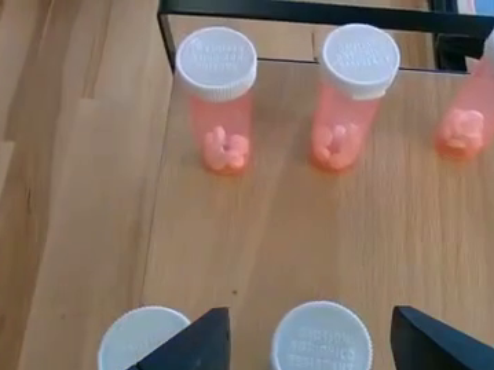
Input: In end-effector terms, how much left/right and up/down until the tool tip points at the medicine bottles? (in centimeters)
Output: Left: 3.1 cm, then up: 4.8 cm.
